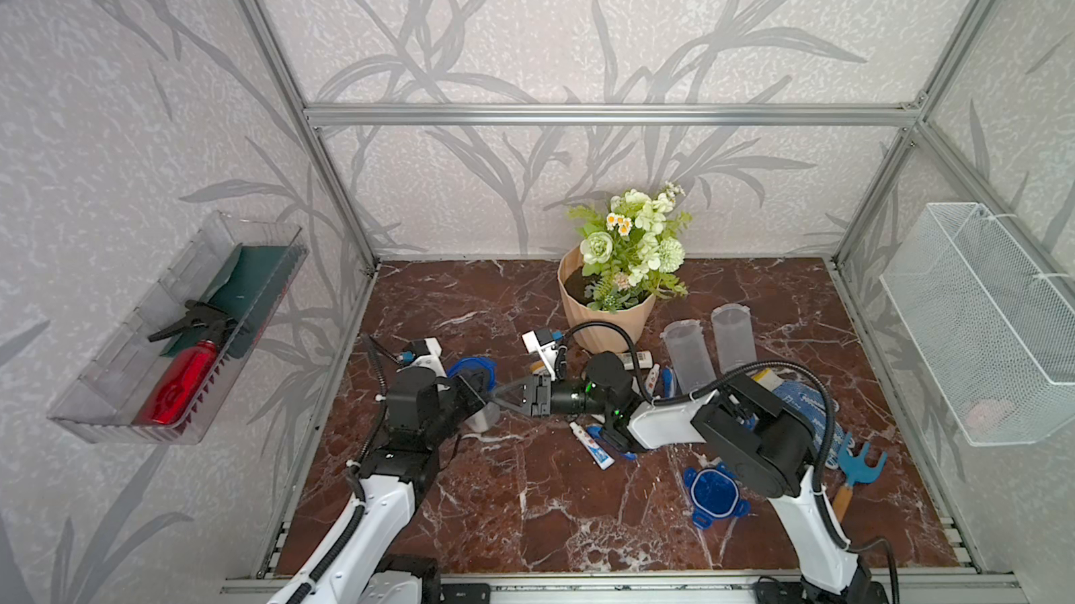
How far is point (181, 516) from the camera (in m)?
0.705
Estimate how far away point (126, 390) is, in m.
0.618
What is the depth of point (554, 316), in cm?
112.4
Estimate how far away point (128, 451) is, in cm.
62.6
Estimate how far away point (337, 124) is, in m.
0.992
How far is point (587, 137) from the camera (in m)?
1.028
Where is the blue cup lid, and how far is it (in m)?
(714, 492), 0.865 m
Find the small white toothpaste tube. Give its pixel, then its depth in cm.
(606, 462), 90.0 cm
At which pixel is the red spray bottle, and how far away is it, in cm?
(176, 395), 59.0 cm
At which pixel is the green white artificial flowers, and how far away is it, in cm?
(630, 254), 85.9 cm
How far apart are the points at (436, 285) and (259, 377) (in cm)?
42.0
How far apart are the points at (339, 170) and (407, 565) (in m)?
0.799
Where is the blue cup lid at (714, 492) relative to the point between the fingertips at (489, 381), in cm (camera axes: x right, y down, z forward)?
39.1, 19.5, 1.4
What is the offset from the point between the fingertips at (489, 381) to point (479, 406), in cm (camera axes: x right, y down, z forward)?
0.6, 2.0, -10.8
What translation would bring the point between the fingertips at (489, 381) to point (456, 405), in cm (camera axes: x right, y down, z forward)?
-2.6, 1.6, -11.7
